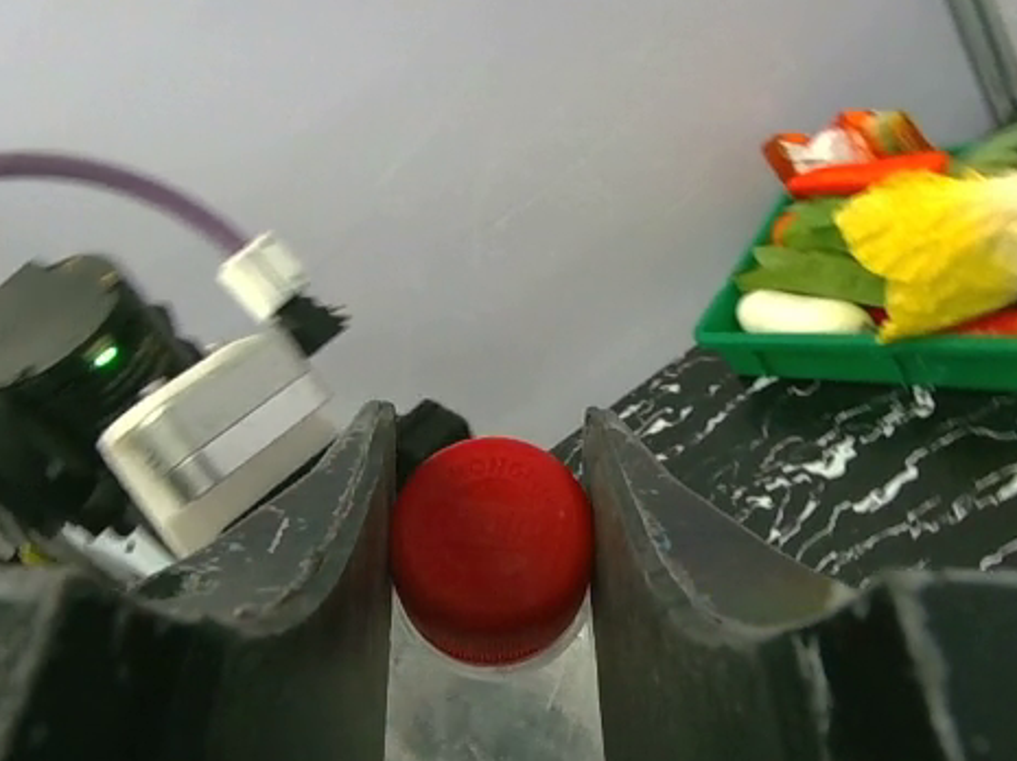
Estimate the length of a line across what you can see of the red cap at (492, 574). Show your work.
Physical size ≈ 3.1 cm
Endpoints: (492, 438), (492, 663)
Size in the image = 663 − 438 = 225 px
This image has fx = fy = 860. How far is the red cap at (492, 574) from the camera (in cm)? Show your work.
Depth = focal length × physical size / size in the image = 860 × 3.1 / 225 = 11.8 cm
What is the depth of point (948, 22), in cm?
84.0
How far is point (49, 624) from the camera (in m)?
0.04
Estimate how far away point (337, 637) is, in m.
0.09
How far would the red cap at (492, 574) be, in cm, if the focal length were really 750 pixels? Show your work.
Depth = focal length × physical size / size in the image = 750 × 3.1 / 225 = 10.3 cm
